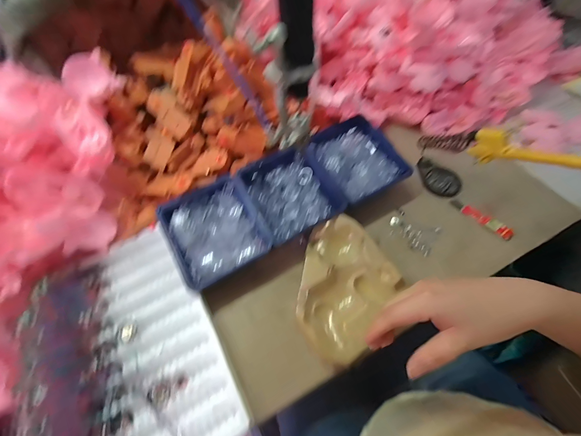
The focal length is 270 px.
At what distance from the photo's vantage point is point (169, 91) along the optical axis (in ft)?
1.703

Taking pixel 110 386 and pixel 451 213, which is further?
pixel 451 213

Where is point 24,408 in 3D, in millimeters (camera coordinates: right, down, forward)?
(-326, 233, 332)

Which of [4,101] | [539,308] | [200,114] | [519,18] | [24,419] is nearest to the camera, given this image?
[539,308]

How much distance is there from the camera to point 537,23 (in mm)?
621

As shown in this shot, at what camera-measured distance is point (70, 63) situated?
41.2cm

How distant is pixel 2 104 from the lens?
0.399 m

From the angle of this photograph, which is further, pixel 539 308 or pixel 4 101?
pixel 4 101

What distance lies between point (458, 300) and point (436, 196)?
34.0 centimetres

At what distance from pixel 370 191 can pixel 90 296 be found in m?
0.493

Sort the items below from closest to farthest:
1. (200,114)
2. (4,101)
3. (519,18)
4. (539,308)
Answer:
(539,308), (4,101), (200,114), (519,18)

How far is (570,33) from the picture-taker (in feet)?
2.400

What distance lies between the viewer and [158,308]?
0.431 meters

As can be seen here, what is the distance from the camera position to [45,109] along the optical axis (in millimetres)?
392

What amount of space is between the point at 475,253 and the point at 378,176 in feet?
0.661

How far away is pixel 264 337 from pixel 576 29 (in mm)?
1099

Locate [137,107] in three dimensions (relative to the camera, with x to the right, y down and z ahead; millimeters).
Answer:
(-286, -207, 507)

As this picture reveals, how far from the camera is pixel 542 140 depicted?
1.749ft

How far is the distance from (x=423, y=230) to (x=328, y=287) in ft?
0.665

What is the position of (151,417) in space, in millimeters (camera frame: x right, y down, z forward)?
(-175, 250, 340)

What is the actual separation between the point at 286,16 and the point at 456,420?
1.524 ft

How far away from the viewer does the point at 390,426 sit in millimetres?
338

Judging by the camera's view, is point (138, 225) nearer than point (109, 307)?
No
